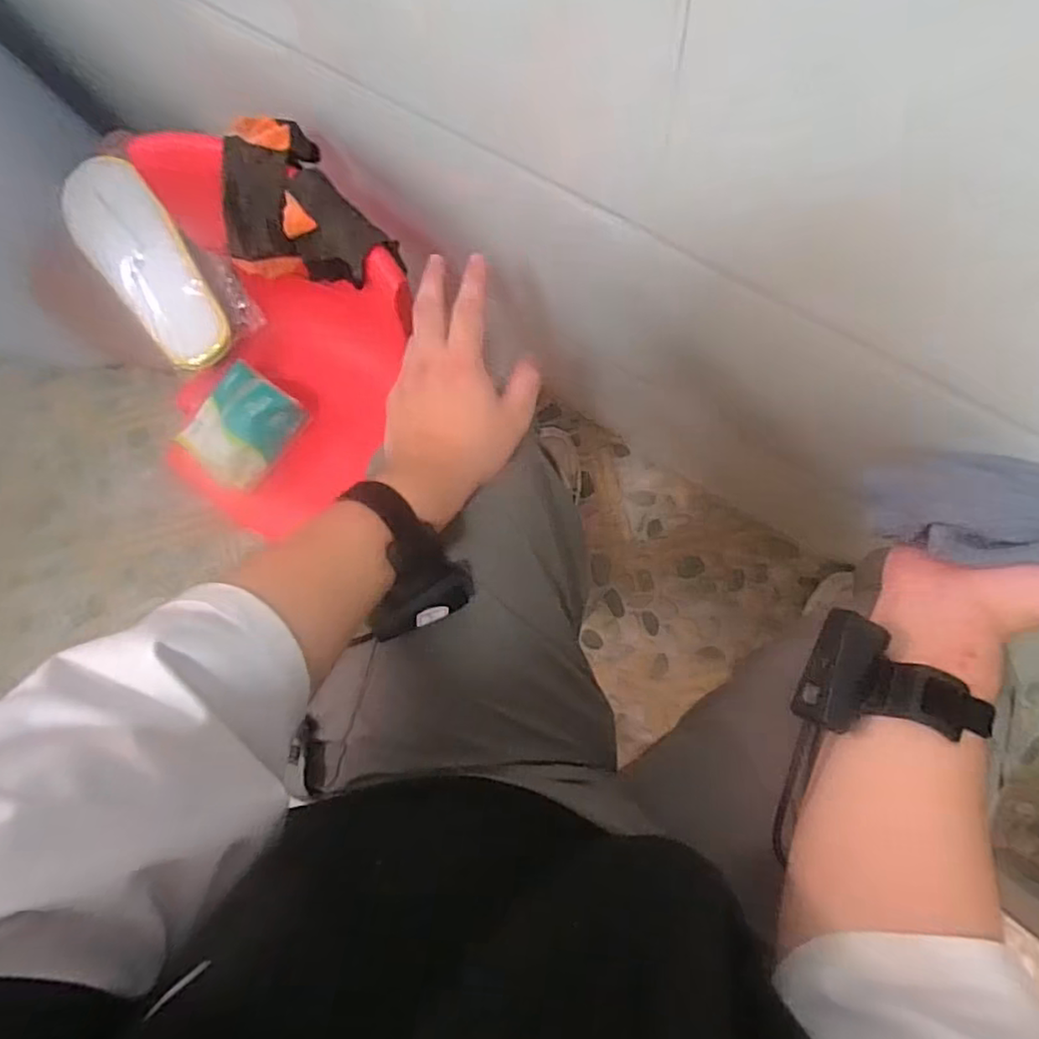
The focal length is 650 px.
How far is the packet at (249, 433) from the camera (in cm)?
71.4
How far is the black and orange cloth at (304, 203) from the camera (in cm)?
55.1
